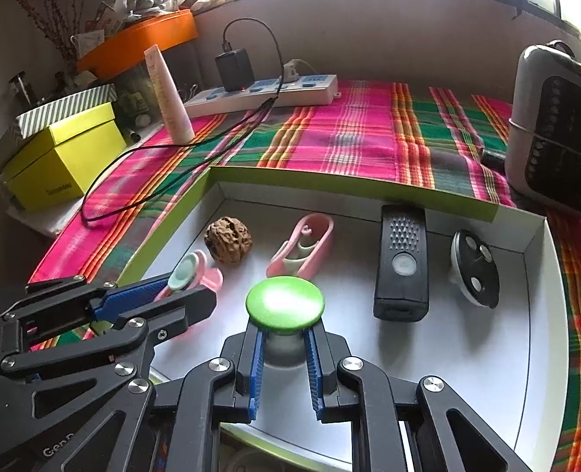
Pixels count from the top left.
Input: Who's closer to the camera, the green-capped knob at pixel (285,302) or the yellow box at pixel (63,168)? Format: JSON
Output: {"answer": "green-capped knob"}
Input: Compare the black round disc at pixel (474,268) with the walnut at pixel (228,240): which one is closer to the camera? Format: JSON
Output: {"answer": "black round disc"}
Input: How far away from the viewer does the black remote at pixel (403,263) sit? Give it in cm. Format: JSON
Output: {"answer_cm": 12.4}
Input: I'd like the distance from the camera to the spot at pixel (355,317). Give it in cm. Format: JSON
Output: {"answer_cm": 13.3}
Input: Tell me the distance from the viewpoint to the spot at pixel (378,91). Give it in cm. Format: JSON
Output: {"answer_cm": 34.6}
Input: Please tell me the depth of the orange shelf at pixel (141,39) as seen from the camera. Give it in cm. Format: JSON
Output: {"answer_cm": 32.3}
